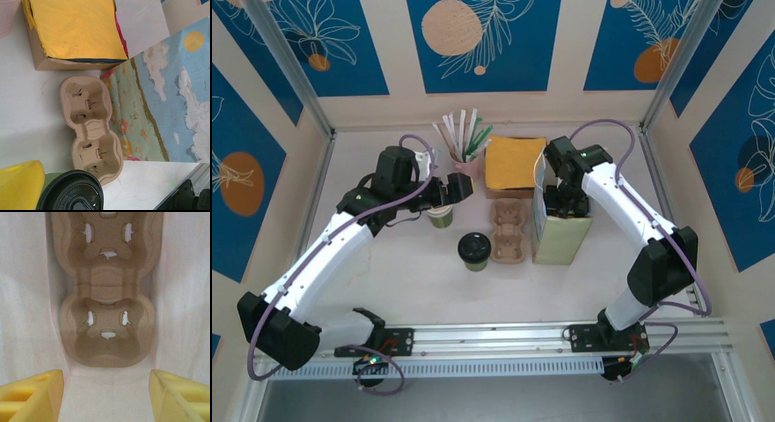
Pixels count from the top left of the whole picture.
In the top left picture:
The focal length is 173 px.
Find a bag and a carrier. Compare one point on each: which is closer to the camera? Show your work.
Bag: pixel (179, 100), depth ≈ 27.2 cm
Carrier: pixel (91, 127), depth ≈ 32.5 cm
Compare the depths: 27.2 < 32.5
Closer: bag
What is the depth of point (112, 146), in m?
0.354
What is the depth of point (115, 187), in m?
0.393
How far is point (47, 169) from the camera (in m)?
0.305
